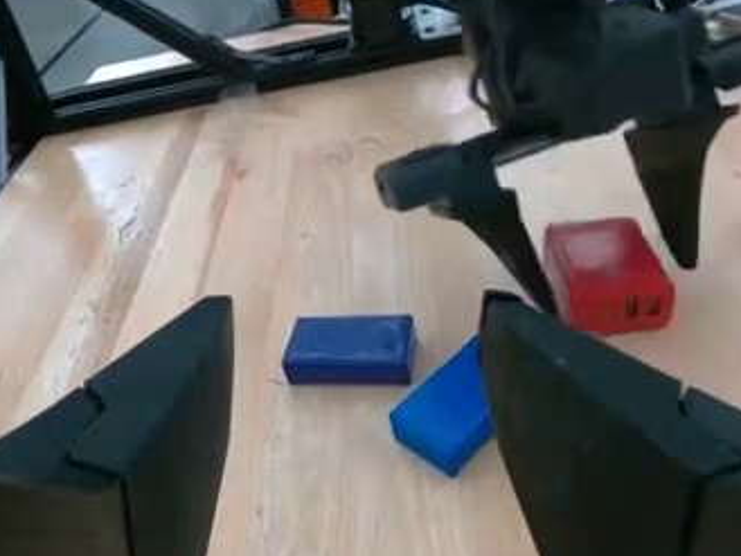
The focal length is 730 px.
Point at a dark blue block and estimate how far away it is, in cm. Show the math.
Pixel: (343, 350)
Opposite edges: (287, 350), (413, 350)
Size in pixels = 413 − 287 = 126 px
True size ≈ 6.2 cm
Depth = focal length × true size / size in pixels = 730 × 6.2 / 126 = 35.9 cm
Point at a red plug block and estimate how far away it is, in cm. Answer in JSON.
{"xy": [609, 278], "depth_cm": 33.4}
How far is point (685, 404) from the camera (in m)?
0.069
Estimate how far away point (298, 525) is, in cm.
29.7
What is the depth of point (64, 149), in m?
0.704
